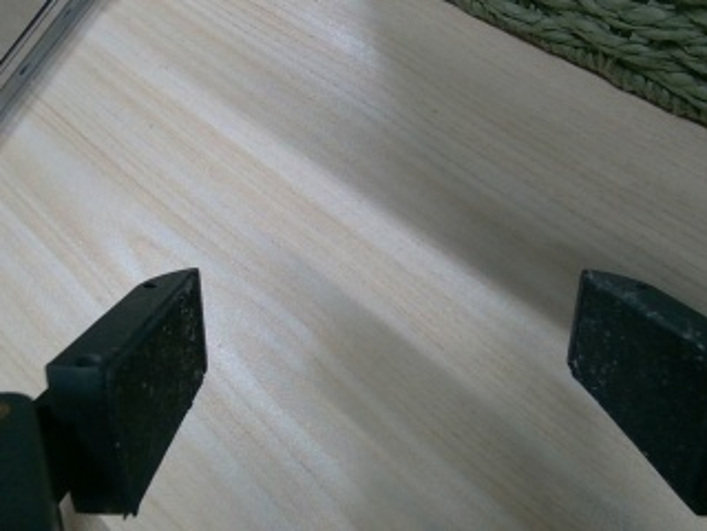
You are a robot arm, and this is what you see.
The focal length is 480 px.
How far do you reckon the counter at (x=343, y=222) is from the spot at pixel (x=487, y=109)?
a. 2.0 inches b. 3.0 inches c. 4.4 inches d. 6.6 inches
a
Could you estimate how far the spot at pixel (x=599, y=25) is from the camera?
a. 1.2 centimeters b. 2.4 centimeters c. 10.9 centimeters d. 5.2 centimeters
c
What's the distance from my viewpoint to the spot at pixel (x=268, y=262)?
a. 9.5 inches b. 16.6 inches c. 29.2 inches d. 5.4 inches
d
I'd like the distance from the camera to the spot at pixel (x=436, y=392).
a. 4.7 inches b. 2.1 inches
a
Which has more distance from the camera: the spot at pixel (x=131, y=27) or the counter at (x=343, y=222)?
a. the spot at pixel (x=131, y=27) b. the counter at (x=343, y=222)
a
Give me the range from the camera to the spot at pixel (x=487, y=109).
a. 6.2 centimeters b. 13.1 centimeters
b
